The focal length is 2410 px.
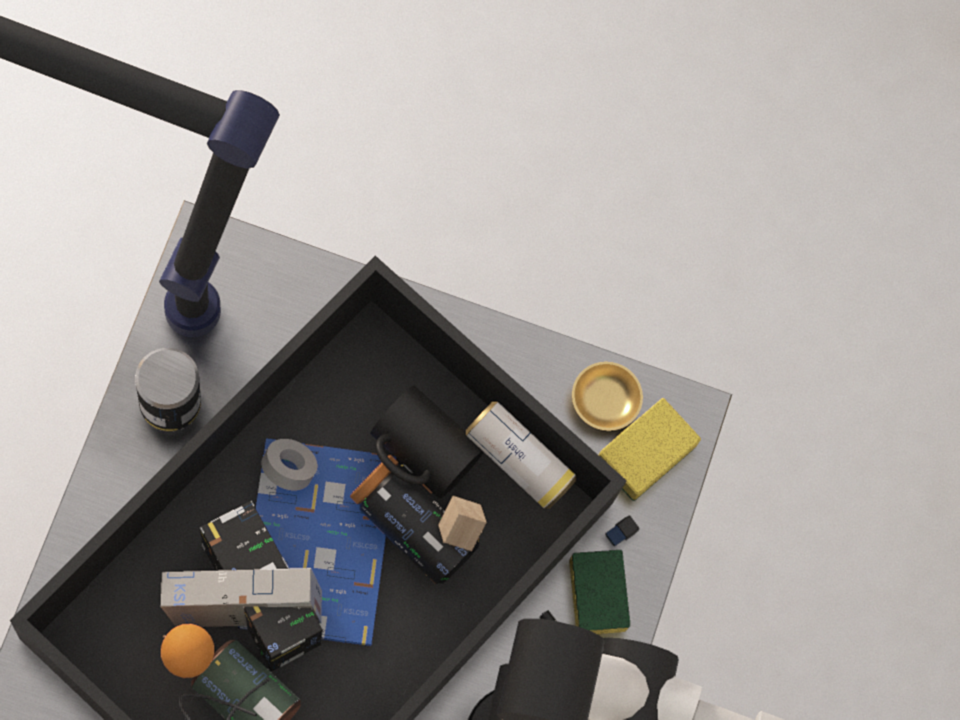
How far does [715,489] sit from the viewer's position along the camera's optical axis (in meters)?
3.796

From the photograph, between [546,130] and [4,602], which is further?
[546,130]

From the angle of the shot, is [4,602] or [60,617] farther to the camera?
[4,602]

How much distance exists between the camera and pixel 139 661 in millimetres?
2804

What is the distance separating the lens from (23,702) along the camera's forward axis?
109.50 inches

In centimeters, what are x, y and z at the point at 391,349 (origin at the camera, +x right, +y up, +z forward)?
(-10.8, 1.3, 294.1)

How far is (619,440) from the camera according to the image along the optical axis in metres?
2.898

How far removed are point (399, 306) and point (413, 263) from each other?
3.204ft

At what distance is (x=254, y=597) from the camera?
8.941ft

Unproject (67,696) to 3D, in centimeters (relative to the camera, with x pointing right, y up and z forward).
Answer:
(-47.8, -39.0, 278.8)

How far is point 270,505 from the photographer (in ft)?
9.378

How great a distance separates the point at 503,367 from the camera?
9.678 ft

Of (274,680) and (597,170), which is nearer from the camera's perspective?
(274,680)

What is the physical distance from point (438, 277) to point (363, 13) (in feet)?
1.555

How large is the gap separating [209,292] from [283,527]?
0.301 metres

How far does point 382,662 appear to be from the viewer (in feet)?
9.281

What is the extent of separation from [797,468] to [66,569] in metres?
1.474
